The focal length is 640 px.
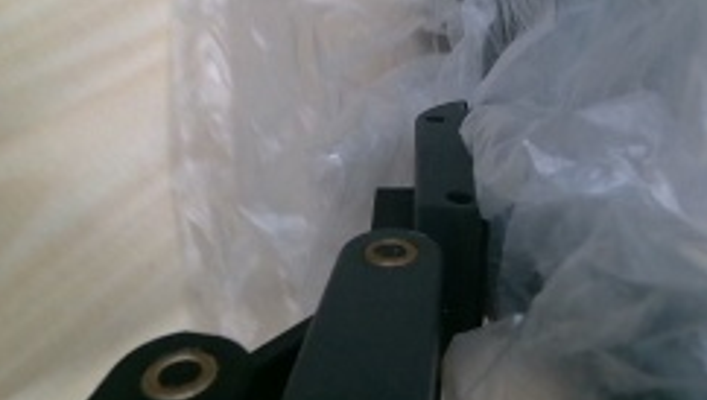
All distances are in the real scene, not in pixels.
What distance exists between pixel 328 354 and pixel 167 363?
1.6cm

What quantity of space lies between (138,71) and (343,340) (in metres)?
0.130

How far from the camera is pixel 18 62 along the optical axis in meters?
0.169

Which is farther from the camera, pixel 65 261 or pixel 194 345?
pixel 65 261

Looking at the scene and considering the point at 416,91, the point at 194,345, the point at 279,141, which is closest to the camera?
the point at 194,345

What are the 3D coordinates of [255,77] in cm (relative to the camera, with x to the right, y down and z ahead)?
(-2.4, -3.1, 15.9)

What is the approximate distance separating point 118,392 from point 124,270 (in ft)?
0.327

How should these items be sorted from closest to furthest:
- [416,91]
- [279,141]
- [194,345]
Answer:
[194,345], [416,91], [279,141]

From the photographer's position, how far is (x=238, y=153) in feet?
0.504

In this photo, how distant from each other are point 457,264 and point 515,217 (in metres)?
0.011

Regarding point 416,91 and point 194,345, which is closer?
point 194,345

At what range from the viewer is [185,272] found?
15.2 cm

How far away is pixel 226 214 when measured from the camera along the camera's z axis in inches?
5.87

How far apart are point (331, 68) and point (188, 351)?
9.7cm

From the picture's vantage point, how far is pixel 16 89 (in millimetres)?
167

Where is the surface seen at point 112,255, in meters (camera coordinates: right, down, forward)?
(-0.055, 0.013, 0.157)

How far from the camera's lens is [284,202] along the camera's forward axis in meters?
0.141

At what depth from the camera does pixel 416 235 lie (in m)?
0.077

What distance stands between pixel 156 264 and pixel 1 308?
33 mm

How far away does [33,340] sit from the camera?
5.91 inches

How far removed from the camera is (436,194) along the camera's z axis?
8.4 centimetres

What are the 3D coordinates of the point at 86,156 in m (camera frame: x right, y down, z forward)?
(-0.064, -0.011, 0.163)

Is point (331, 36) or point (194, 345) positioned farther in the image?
point (331, 36)
